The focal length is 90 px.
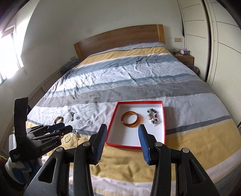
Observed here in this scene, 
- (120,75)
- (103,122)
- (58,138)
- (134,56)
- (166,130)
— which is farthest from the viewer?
(134,56)

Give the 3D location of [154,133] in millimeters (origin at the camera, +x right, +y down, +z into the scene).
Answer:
(117, 111, 318)

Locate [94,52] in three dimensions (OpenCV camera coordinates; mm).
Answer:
(-583, -1041, 1659)

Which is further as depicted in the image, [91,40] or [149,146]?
[91,40]

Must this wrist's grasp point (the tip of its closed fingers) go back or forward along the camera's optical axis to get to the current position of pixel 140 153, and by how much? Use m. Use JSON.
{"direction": "forward", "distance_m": 0.137}

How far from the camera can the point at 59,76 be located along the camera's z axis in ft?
5.547

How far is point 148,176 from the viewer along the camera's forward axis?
20.7 centimetres

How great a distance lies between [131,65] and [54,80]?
5.568ft

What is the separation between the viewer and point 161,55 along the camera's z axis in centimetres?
103.4

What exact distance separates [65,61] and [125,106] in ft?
7.277

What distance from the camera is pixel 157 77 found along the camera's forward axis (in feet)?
2.024

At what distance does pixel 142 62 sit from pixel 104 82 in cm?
48.4

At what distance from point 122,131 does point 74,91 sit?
1.909ft

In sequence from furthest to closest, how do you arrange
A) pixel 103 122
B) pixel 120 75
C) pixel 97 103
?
pixel 120 75 → pixel 97 103 → pixel 103 122

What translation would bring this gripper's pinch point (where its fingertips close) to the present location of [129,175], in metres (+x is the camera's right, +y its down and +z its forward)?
(0.020, 0.189, 0.092)

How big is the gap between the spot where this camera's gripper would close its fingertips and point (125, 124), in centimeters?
24.2

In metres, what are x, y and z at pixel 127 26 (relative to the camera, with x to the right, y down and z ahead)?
(0.080, -1.423, 1.299)

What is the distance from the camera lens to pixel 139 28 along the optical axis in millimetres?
1281

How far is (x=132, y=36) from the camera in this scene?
1.399 metres

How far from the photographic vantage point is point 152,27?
1.227 metres

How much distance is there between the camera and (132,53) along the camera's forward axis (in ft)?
4.059

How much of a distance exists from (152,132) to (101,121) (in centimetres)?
23.0

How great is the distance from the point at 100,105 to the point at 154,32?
168.2 centimetres

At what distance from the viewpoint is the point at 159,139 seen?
0.295 meters

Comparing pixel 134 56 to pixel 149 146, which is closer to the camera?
pixel 149 146

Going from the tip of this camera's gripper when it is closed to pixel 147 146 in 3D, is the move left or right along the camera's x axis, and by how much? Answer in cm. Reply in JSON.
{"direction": "right", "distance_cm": 2.0}
